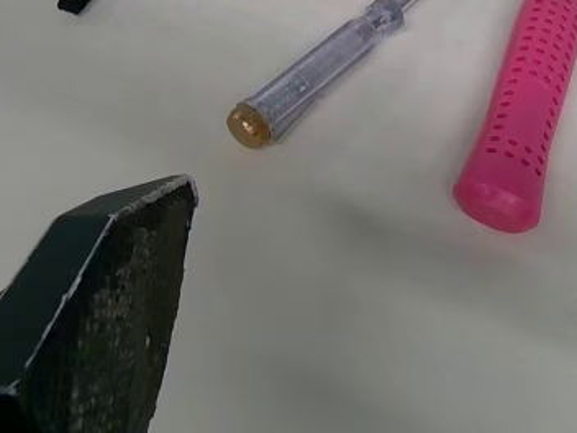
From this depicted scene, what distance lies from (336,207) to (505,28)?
0.10 m

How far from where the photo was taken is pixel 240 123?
18.1 centimetres

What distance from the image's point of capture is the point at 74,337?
6.5cm

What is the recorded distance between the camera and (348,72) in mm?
208

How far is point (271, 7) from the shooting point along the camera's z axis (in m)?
0.23

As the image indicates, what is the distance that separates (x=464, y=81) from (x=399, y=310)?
8.7 centimetres

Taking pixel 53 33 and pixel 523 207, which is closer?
pixel 523 207

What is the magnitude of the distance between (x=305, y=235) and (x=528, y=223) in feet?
0.20

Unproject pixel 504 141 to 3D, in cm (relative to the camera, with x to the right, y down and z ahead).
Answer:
(6.1, -2.1, 17.6)

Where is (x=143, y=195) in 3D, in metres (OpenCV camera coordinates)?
(-0.018, -0.003, 0.085)

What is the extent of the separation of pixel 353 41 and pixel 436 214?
66mm

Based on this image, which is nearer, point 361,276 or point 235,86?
point 361,276

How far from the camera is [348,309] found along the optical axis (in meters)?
0.17

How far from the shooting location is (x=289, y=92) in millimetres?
192

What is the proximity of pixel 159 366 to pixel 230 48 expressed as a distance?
14.8 centimetres

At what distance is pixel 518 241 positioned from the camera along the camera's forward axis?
17.7cm

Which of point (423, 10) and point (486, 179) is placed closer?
point (486, 179)

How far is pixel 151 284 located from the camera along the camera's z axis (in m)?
0.09

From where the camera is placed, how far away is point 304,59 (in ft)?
0.67

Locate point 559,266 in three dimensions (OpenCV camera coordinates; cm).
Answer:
(7.5, 1.4, 17.2)
